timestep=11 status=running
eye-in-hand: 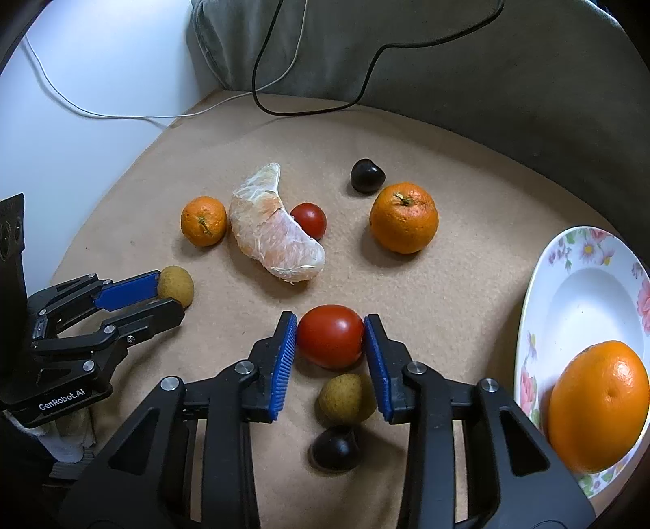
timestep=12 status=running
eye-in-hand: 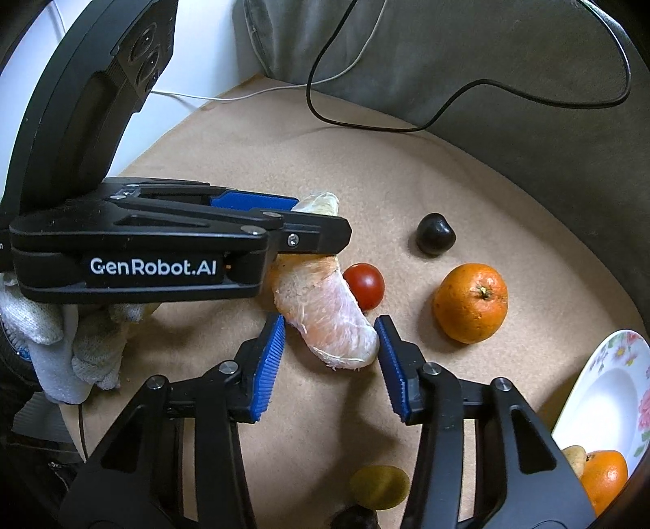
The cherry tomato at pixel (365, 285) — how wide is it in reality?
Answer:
1.8cm.
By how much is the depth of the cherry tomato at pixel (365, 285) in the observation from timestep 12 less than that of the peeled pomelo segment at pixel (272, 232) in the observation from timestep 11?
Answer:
2.1cm.
